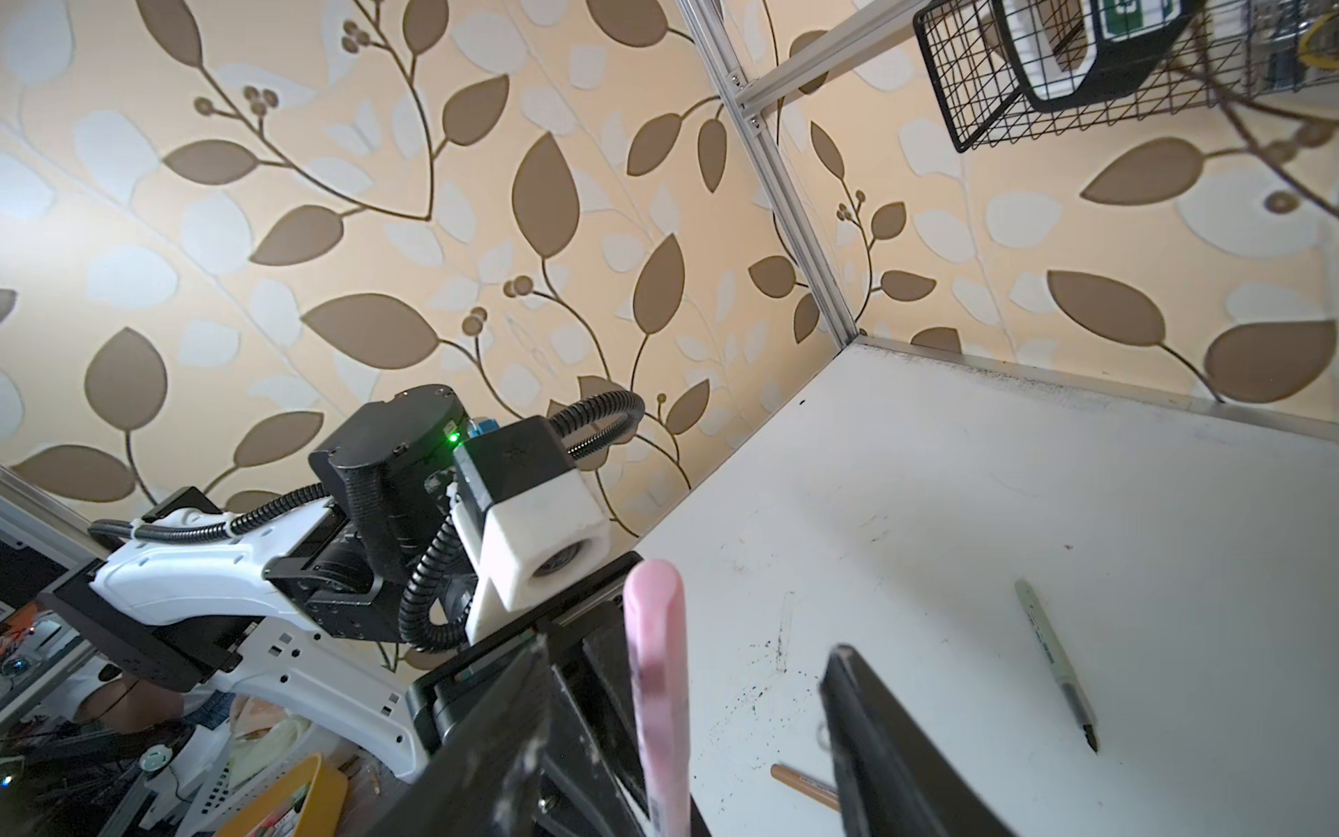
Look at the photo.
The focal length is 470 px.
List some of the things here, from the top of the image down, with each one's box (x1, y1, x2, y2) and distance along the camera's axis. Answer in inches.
green marker: [1015, 579, 1098, 753]; 13.9 in
yellow plastic container: [215, 753, 348, 837]; 28.3 in

